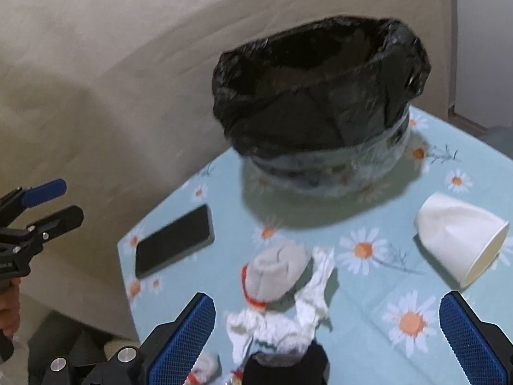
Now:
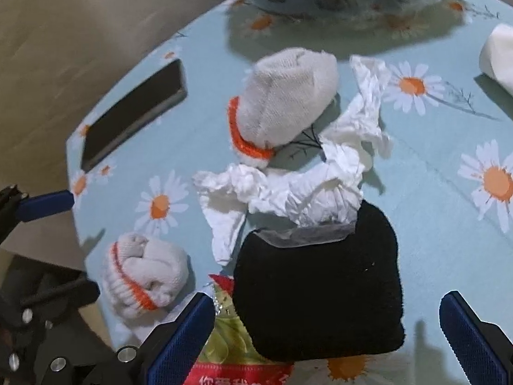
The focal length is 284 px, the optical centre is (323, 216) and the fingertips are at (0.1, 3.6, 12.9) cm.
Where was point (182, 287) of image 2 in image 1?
[214, 373]
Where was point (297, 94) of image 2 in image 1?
[278, 279]
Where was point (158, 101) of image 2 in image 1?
[193, 243]
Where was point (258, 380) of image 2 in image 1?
out of view
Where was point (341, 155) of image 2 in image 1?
[305, 310]
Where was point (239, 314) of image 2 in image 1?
out of view
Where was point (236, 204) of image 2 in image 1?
[246, 332]
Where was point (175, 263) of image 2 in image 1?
[211, 361]
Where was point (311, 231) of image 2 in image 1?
[281, 358]
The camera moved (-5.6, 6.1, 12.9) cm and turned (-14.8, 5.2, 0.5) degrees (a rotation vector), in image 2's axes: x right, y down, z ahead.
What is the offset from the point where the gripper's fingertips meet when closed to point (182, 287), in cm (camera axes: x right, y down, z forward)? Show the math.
Same point in image 1: (214, 373)
Lens distortion: too large to triangulate
Estimated depth ≈ 16.8 cm
Right of the camera ≈ -9.3 cm
Down from the camera ≈ 4.7 cm
Offset = (right, down, depth) - fingertips = (-9.3, 4.7, 16.8) - (0.1, 3.6, 12.9) = (-9.4, 1.1, 3.9) cm
Between the fingers? no
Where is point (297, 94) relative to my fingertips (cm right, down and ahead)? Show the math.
Same point in image 1: (278, 279)
Lens distortion: too large to triangulate
Estimated depth ≈ 15.1 cm
Right of the camera ≈ -1.4 cm
Down from the camera ≈ -6.9 cm
Offset = (right, down, depth) - fingertips = (-1.4, -6.9, 15.1) - (0.1, 3.6, 12.9) = (-1.5, -10.5, 2.2) cm
Between the fingers? no
